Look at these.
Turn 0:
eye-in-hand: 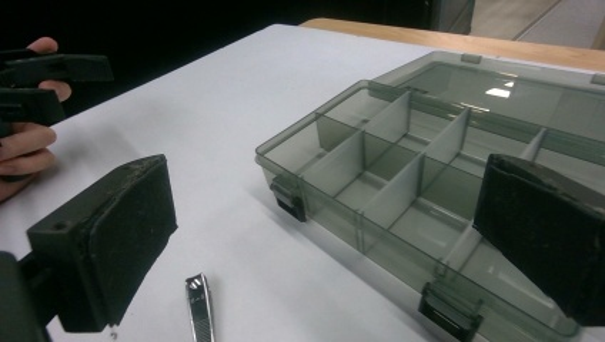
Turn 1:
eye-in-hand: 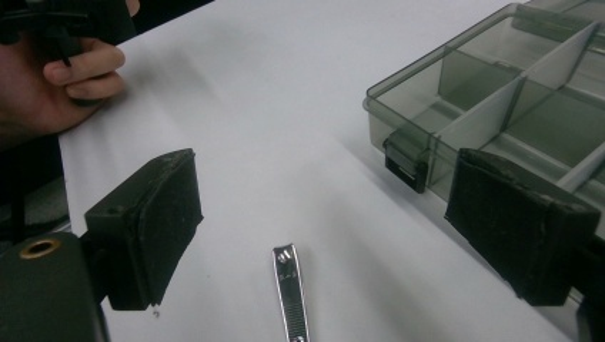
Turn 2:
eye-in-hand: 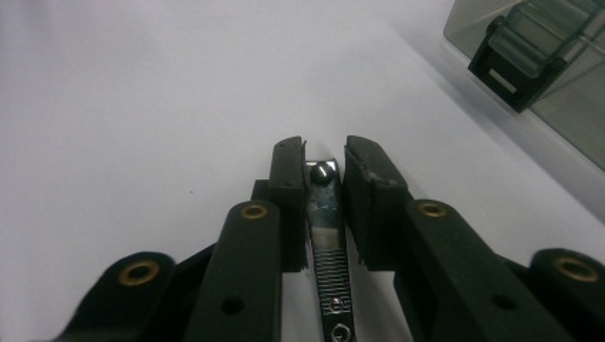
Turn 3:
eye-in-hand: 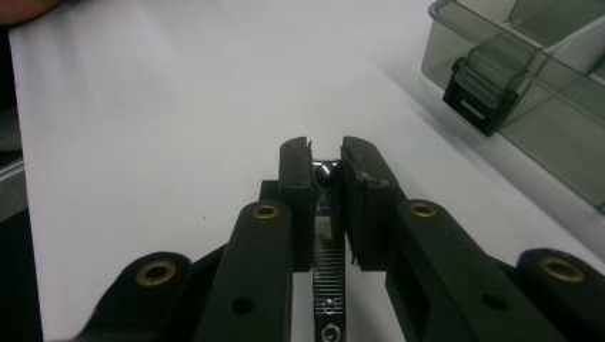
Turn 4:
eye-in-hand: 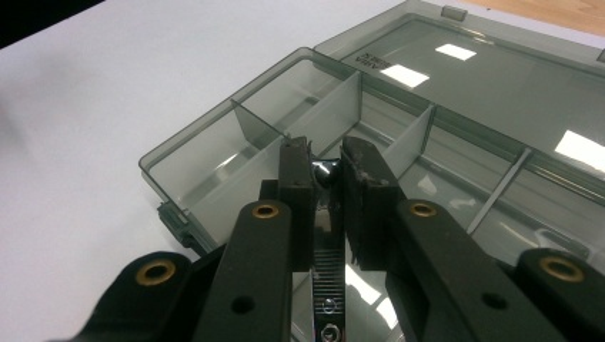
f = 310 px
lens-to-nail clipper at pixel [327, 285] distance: 3.7 in
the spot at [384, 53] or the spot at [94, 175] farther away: The spot at [384, 53]
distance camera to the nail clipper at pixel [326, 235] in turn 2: 3.4 in
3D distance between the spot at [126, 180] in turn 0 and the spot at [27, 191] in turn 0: 13.5 in
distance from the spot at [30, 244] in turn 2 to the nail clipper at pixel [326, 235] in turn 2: 4.1 in
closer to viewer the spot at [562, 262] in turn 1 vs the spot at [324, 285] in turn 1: The spot at [562, 262] in turn 1
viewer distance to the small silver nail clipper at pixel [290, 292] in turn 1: 5.8 in
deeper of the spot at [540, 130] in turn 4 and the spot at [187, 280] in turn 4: The spot at [540, 130] in turn 4
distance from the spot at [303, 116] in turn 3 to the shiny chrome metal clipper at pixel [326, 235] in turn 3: 3.1 in
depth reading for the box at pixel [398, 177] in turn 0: 7.3 in
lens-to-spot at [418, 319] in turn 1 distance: 5.3 in
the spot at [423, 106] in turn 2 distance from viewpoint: 4.9 in
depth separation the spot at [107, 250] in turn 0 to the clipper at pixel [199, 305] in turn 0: 4.7 in
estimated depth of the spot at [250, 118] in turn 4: 7.1 in
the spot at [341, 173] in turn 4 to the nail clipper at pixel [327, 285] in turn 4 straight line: 1.4 in
